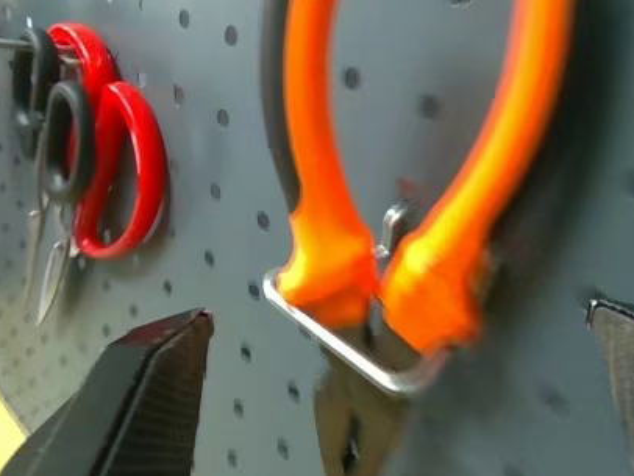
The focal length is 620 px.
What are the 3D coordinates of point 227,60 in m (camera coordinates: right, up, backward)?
(-0.028, 0.055, -0.196)

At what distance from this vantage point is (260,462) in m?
0.216

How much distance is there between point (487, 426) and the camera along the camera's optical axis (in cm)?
14.5

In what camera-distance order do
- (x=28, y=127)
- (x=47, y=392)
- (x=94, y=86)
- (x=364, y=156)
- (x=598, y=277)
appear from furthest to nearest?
(x=47, y=392), (x=28, y=127), (x=94, y=86), (x=364, y=156), (x=598, y=277)

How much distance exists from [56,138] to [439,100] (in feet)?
0.599

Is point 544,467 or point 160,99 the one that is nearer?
point 544,467

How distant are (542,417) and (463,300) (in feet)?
0.112

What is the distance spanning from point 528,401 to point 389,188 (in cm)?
5.9

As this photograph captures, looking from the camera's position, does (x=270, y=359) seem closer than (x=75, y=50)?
Yes

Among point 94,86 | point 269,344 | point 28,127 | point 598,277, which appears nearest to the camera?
point 598,277

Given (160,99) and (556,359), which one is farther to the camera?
(160,99)

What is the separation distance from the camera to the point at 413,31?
144 millimetres

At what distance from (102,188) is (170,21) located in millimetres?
79

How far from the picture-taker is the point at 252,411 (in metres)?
0.214

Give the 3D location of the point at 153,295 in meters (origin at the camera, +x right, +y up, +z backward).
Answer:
(-0.065, -0.023, -0.247)

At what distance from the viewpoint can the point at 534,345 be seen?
13.3 centimetres

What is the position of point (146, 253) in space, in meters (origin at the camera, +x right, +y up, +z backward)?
(-0.068, -0.006, -0.248)

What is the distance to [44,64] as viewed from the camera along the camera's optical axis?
0.849 feet

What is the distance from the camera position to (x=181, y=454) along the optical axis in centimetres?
8.7

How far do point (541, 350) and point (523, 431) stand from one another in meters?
0.021

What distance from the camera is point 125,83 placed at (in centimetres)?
23.5

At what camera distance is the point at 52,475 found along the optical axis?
6.2cm
